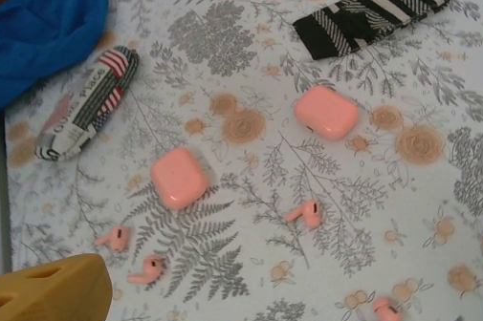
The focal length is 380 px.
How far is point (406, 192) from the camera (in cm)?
31.5
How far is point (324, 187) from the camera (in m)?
0.33
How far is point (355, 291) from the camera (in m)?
0.28
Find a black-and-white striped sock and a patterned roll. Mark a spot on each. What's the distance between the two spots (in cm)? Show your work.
Black-and-white striped sock: at (373, 8), depth: about 43.1 cm
Patterned roll: at (91, 103), depth: about 41.2 cm
Offset in the image plane: about 33.3 cm
Depth offset = 43.1 - 41.2 = 1.9 cm
Straight-line distance = sqrt(offset in the image plane^2 + depth offset^2) = sqrt(33.3^2 + 1.9^2) = 33.4 cm
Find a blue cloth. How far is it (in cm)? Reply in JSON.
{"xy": [38, 32], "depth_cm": 54.5}
